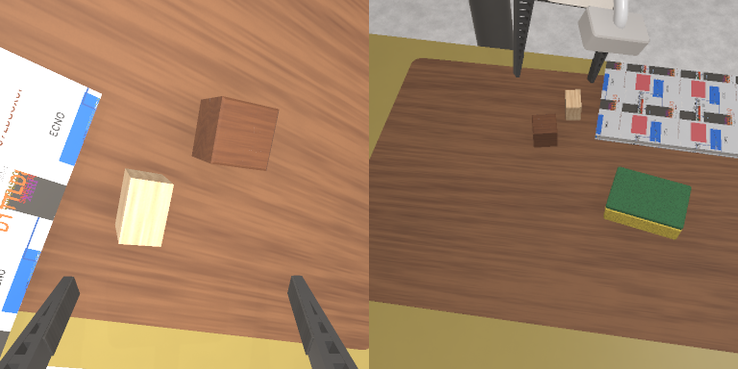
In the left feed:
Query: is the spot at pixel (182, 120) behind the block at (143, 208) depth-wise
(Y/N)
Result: Y.
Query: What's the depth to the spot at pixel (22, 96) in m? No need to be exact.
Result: The distance from the camera to the spot at pixel (22, 96) is 0.13 m.
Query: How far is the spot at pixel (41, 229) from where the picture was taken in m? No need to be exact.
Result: The distance between the lens and the spot at pixel (41, 229) is 0.14 m.
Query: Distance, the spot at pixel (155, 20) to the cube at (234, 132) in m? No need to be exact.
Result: The direct distance between the spot at pixel (155, 20) and the cube at (234, 132) works out to 0.07 m.
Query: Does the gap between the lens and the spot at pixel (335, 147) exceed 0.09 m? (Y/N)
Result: Y.
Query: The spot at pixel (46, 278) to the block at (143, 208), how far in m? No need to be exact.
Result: Measured in 3D, the distance from the spot at pixel (46, 278) to the block at (143, 208) is 0.07 m.
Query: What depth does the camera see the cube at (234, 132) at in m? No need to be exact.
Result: The cube at (234, 132) is at a depth of 0.13 m.
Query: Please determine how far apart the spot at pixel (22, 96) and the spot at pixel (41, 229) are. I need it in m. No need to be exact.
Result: The distance from the spot at pixel (22, 96) to the spot at pixel (41, 229) is 0.06 m.
